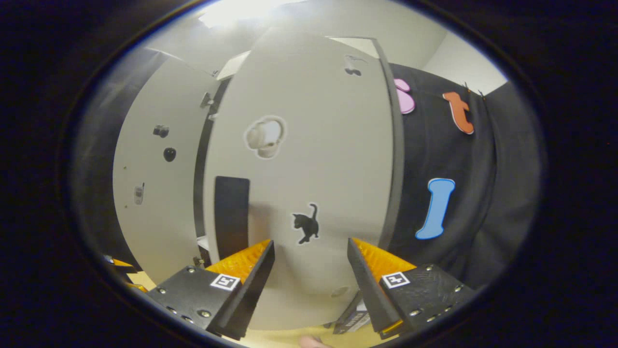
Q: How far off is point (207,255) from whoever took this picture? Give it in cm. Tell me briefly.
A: About 38.7 cm.
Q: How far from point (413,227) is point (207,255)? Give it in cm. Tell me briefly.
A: ~79.6 cm
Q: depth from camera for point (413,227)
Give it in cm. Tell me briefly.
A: 50.4 cm or so.
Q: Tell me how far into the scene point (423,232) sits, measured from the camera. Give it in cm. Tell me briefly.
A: About 49.3 cm from the camera.
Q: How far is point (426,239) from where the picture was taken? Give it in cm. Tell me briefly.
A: 49.0 cm from the camera.
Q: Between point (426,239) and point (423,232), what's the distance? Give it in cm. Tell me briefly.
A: Roughly 5.6 cm in a straight line.
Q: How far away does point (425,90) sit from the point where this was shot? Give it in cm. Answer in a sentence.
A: The camera is 45.5 cm from point (425,90).
